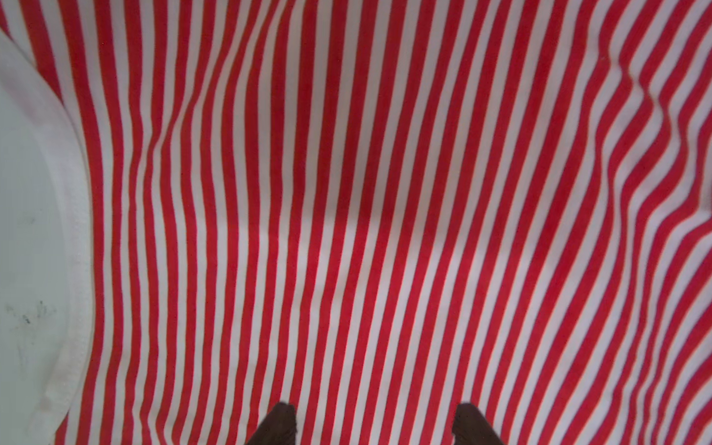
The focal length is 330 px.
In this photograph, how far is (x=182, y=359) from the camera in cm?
17.5

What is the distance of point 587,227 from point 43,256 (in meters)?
0.26

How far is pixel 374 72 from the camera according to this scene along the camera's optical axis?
132 millimetres

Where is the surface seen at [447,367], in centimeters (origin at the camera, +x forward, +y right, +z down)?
(15.1, 4.4, 6.5)

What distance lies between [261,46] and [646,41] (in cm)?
14.5

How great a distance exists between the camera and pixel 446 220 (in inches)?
5.49

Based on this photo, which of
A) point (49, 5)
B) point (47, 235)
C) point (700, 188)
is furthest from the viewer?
point (47, 235)

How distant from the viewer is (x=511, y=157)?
0.427 ft

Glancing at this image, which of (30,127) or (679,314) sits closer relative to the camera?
(679,314)

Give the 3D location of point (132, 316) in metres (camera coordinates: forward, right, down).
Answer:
(0.174, -0.114, 0.046)

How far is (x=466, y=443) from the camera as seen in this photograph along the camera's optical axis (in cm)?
7.8

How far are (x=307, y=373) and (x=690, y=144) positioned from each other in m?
0.19

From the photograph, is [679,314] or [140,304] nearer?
[679,314]

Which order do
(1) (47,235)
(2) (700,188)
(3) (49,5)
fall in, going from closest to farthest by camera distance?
(2) (700,188) → (3) (49,5) → (1) (47,235)

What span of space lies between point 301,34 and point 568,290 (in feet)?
0.49

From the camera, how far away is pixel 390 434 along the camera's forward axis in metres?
0.16

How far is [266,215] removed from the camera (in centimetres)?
15.2

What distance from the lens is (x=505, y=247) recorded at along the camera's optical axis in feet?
0.45

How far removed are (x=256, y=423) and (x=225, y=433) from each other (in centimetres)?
2.0

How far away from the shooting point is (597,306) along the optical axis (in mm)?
136

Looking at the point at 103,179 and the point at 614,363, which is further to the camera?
the point at 103,179

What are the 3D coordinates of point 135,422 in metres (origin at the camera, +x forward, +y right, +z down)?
(0.186, -0.122, 0.104)

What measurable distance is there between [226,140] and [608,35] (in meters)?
0.15
